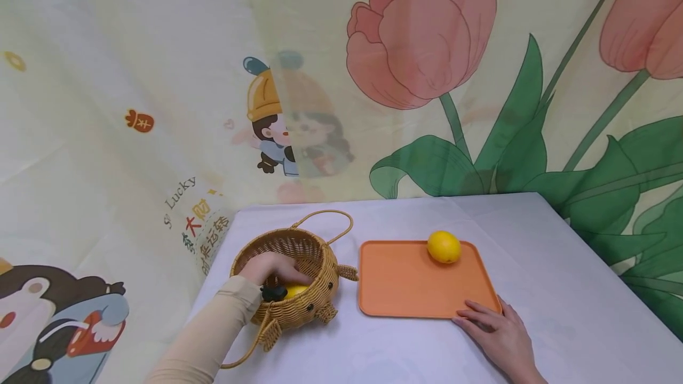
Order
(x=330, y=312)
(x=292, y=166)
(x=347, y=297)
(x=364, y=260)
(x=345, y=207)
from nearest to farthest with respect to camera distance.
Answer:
(x=330, y=312) → (x=347, y=297) → (x=364, y=260) → (x=292, y=166) → (x=345, y=207)

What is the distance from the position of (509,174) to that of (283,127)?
68.5 centimetres

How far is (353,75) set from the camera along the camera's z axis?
53.1 centimetres

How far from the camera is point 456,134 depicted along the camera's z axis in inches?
26.28

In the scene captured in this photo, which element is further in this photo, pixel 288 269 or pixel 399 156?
pixel 399 156

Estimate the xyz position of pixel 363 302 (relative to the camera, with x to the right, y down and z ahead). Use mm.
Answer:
(48, 279, 573)

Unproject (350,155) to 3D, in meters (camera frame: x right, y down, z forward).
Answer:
(0.022, -0.114, 0.699)

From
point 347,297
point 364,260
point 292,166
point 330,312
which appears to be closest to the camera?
point 330,312

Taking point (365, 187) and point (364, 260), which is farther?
point (365, 187)

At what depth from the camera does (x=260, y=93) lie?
1.914 feet

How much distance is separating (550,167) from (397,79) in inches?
21.71

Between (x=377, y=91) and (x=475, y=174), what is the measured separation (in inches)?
17.14

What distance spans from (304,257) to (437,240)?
1.136 ft

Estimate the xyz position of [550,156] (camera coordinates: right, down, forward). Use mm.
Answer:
(588, -114, 711)

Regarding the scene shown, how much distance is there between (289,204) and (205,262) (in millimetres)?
316

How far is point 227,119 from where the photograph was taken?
62.3 centimetres

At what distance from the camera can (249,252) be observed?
59.7 centimetres

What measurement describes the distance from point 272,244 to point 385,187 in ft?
1.258

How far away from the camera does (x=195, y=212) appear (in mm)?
754

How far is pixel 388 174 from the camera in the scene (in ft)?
2.456

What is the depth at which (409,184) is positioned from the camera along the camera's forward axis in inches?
33.17

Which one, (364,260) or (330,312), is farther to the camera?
(364,260)

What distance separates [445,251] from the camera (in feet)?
2.002
